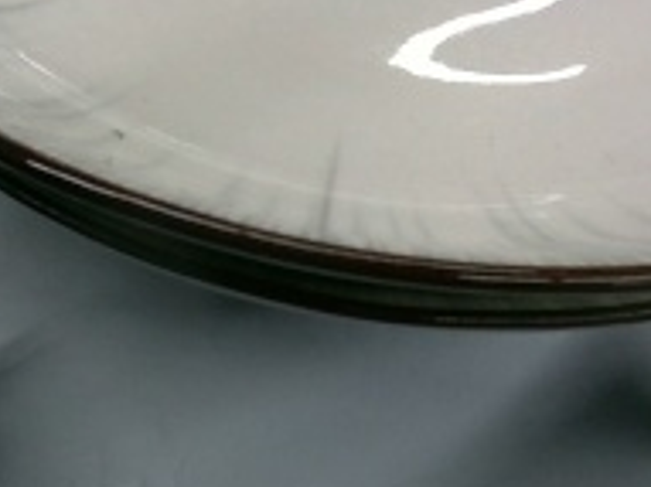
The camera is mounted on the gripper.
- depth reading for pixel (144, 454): 0.09 metres
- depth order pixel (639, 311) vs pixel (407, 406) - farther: Pixel (407, 406)
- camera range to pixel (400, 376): 0.10 metres
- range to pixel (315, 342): 0.10 metres
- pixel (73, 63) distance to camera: 0.09 metres
